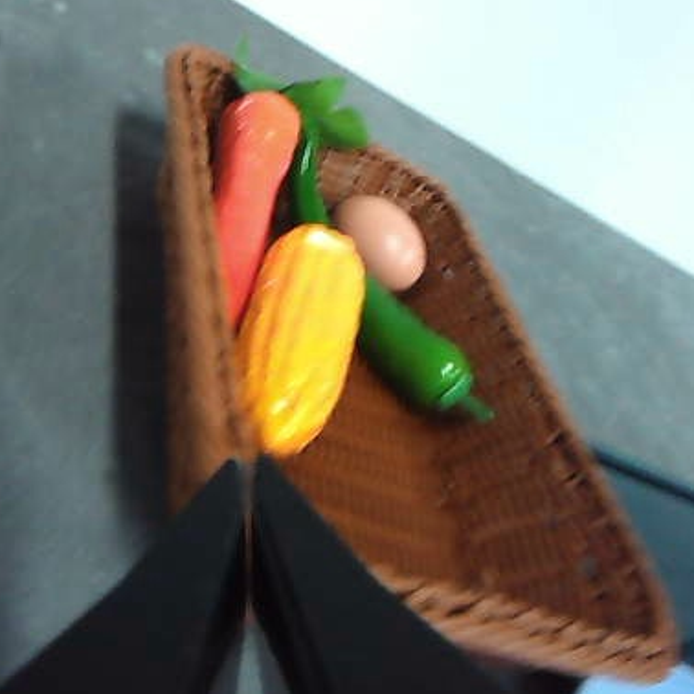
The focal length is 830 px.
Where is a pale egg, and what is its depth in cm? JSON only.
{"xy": [384, 239], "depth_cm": 44.8}
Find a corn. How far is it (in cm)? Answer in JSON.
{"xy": [298, 333], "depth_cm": 30.5}
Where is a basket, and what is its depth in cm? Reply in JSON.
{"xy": [509, 498], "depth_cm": 35.5}
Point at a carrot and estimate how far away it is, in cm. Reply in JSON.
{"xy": [252, 188], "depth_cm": 36.9}
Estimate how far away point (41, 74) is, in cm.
45.6
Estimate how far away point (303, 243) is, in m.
0.356
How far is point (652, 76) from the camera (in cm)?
83.9
